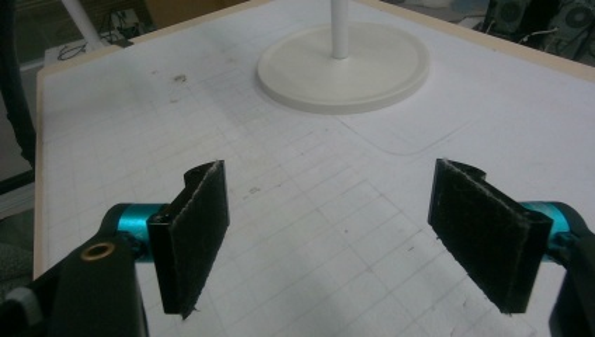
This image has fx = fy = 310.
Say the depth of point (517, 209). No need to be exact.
around 0.07 m
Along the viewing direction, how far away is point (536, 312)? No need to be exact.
around 0.17 m
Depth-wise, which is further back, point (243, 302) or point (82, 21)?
point (82, 21)
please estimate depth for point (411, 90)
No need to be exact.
around 0.32 m
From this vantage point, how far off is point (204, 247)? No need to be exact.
around 0.08 m
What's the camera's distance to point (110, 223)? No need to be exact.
around 0.07 m
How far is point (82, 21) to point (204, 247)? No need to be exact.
around 2.13 m
